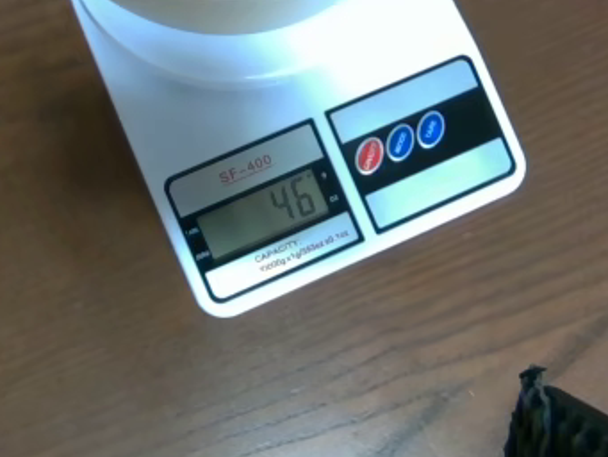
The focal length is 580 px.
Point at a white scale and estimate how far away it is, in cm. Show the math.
Location: (323, 134)
Opposite edges: (133, 151), (458, 15)
Size in the image = sqrt((458 - 133)^2 + (151 - 15)^2) = 352 px
Physical size: about 15.1 cm
Distance = focal length * physical size / size in the image = 580 * 15.1 / 352 = 24.9 cm
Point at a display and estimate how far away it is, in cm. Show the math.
Location: (287, 204)
Opposite edges: (206, 239), (320, 189)
Size in the image = sqrt((320 - 206)^2 + (239 - 189)^2) = 124 px
Physical size: about 5.2 cm
Distance = focal length * physical size / size in the image = 580 * 5.2 / 124 = 24.3 cm
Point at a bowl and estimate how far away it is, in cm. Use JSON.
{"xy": [287, 0], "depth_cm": 17.2}
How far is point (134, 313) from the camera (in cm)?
25.1
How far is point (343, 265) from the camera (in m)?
0.242
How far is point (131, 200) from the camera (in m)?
0.258
